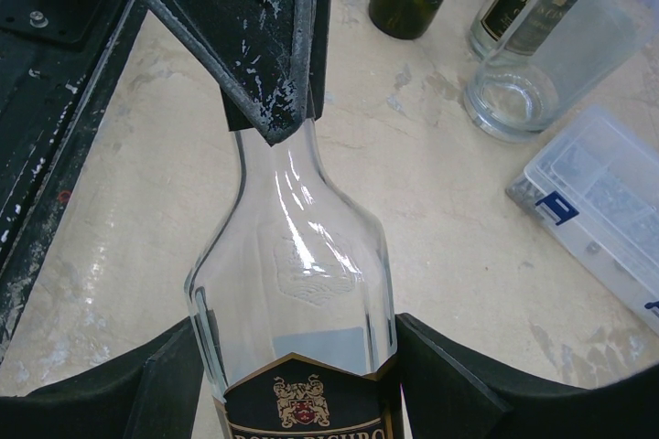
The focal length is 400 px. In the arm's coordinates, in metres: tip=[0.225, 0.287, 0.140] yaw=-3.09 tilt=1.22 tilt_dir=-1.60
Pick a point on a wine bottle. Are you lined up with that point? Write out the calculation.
Wine bottle: at (495, 17)
Spot straight below the gripper: (301, 322)
Gap right in the picture ≈ 0.227 m
Gap up in the picture ≈ 0.346 m
Picture right, in the arm's axes = (cos(yaw), sin(yaw)) = (cos(-3.09), sin(-3.09)) = (-0.999, -0.052)
Picture up, in the arm's axes = (-sin(yaw), cos(yaw)) = (0.052, -0.999)
Move = gap right × picture right + gap up × picture up = 0.227 × (-0.999, -0.052) + 0.346 × (0.052, -0.999) = (-0.209, -0.357) m
New position = tip + move = (0.225, 0.287) + (-0.209, -0.357) = (0.016, -0.070) m
Length of the move = √((-0.209)² + (-0.357)²) = 0.414 m
Lined up (within 0.02 m)? 0.414 ≥ 0.02, so no
